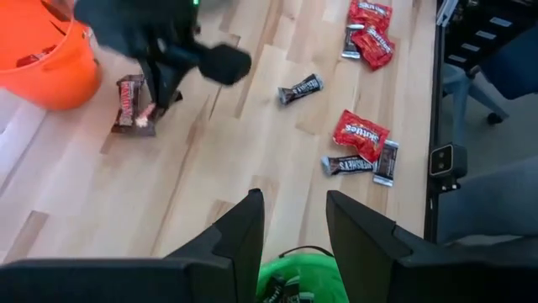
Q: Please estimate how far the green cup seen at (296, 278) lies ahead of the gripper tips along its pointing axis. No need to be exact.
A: 16 cm
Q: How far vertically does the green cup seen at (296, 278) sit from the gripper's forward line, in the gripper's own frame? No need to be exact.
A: down by 20 cm
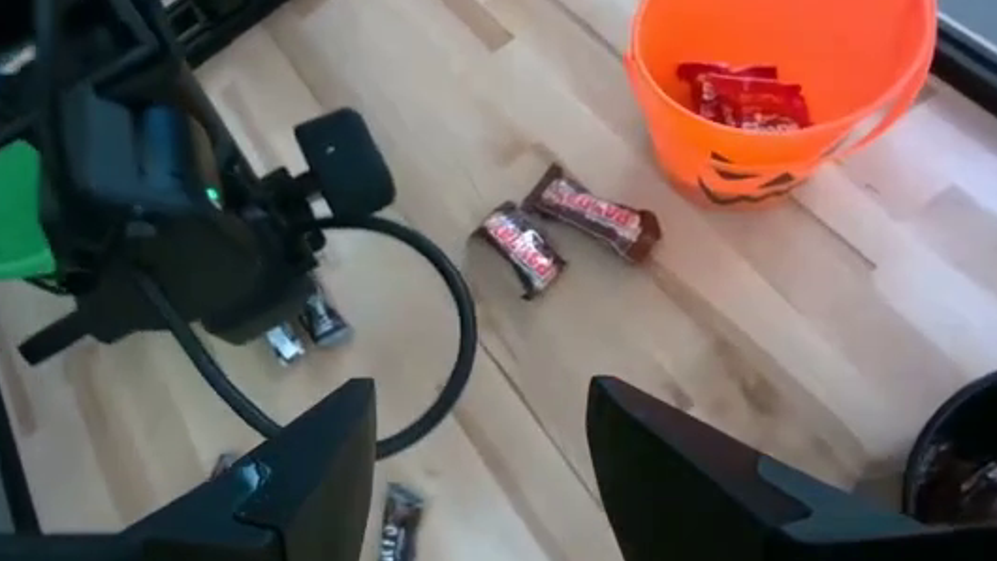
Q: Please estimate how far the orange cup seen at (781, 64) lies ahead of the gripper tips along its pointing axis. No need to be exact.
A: 36 cm
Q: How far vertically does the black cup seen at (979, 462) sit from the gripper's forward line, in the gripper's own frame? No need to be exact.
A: down by 12 cm
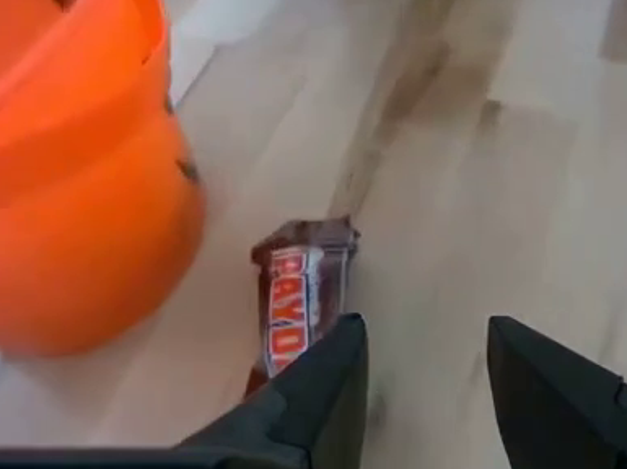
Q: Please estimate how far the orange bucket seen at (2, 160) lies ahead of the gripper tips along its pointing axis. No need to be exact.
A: 1 cm
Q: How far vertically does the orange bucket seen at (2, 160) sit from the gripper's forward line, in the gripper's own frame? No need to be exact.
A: up by 4 cm
